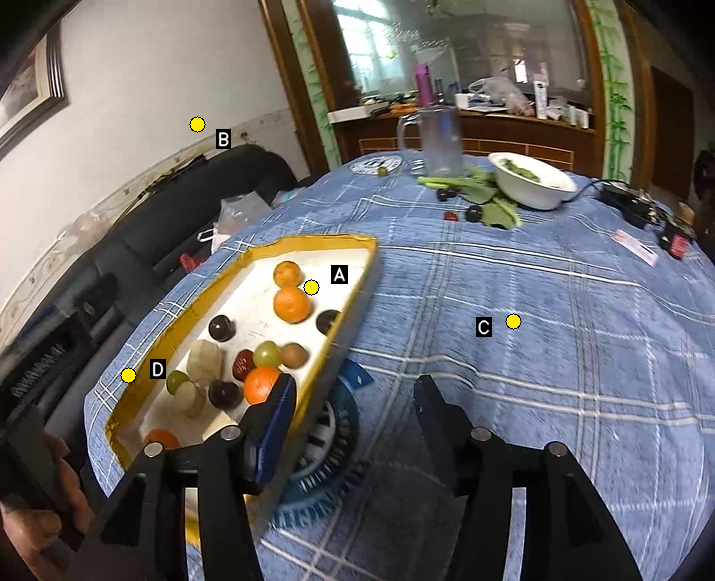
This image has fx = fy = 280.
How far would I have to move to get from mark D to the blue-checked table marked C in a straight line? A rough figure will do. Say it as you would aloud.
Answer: forty-two centimetres
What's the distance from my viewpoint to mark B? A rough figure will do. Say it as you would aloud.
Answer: ninety-seven centimetres
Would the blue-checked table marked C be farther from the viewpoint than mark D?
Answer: no
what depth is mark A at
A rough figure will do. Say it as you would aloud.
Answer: thirty centimetres
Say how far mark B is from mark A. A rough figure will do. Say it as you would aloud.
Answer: one hundred thirty-three centimetres
